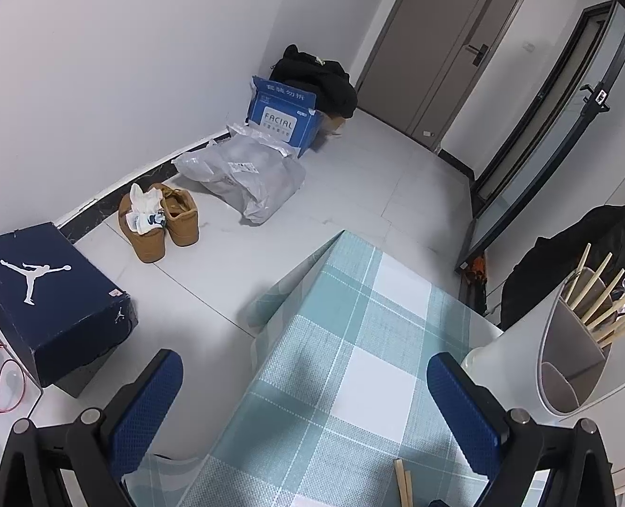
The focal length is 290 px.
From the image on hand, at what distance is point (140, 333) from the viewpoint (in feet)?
1.858

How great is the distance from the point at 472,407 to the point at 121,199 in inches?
37.68

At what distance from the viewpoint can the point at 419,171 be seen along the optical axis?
70.37 inches

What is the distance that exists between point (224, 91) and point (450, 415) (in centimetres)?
114.4

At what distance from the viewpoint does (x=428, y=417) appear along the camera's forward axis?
0.754ft

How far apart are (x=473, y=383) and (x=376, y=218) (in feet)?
3.821

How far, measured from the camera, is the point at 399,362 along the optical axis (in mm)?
260

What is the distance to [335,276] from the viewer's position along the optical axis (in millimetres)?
302

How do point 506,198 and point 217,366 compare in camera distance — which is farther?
point 506,198

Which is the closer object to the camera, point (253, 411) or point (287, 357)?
point (253, 411)

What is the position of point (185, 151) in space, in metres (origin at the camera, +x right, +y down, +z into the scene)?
(-0.445, -0.372, 0.921)

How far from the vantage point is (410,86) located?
203.2 centimetres

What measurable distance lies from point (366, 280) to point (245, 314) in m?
0.470

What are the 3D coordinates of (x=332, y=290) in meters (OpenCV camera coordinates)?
(0.020, 0.037, 0.290)

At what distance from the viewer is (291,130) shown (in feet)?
3.903

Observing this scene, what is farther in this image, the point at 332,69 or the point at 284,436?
the point at 332,69

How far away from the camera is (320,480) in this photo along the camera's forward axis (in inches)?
6.55

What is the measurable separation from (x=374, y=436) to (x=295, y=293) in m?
0.239

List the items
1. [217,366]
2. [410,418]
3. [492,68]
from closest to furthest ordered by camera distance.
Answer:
[410,418]
[217,366]
[492,68]

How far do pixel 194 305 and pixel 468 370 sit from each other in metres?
0.617

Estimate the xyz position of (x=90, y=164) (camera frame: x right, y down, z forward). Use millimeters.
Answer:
(-580, -250, 580)

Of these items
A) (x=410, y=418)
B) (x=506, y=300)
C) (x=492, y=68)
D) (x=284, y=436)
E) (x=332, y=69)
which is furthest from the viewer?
(x=492, y=68)

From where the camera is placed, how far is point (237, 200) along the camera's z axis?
89.3cm
